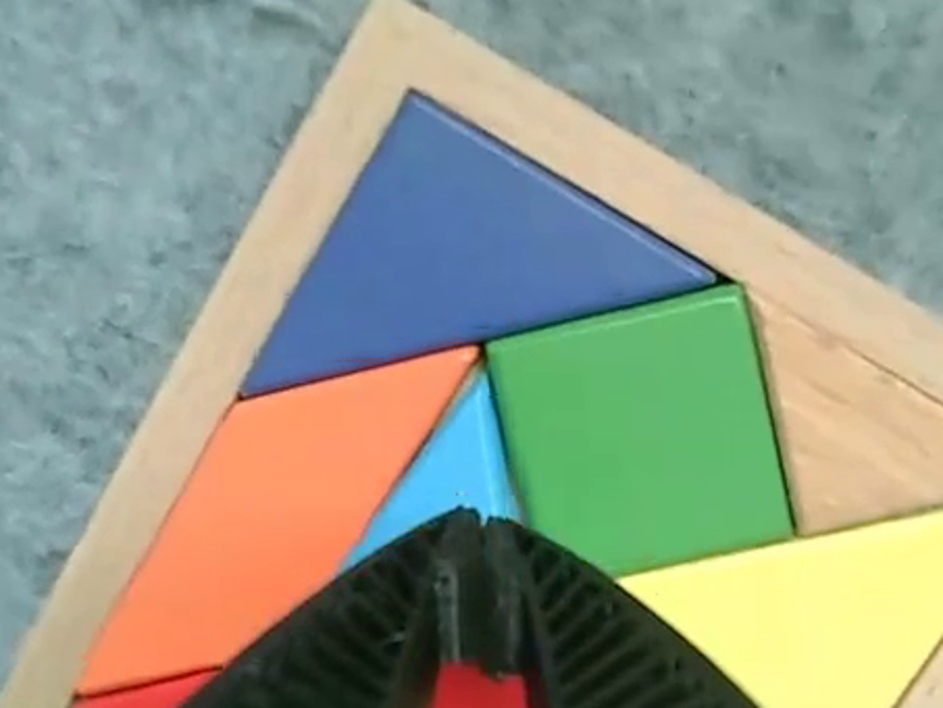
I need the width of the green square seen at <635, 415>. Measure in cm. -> 3.6 cm
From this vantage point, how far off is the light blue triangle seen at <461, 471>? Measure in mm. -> 132 mm
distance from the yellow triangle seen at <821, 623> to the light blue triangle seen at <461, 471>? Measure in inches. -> 2.1 in
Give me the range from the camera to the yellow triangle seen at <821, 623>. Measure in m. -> 0.131 m
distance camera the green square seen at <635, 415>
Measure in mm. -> 129 mm
